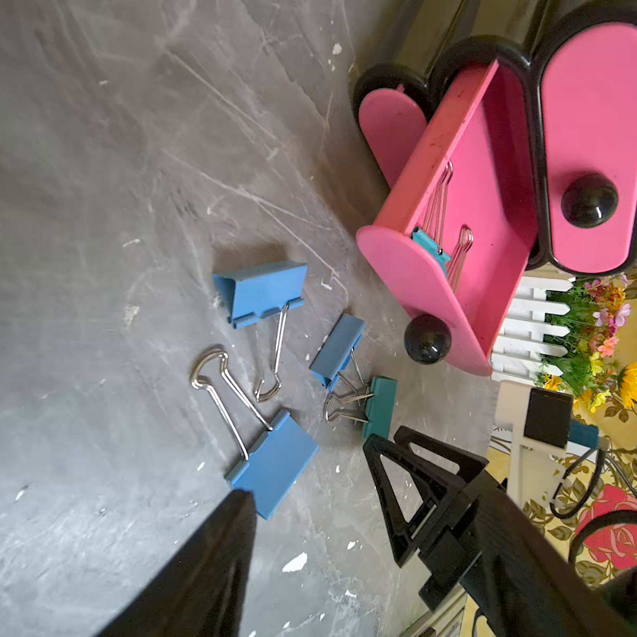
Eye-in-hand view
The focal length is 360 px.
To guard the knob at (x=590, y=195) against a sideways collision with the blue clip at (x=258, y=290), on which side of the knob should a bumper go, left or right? left
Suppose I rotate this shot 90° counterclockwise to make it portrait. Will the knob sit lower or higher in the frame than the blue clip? higher
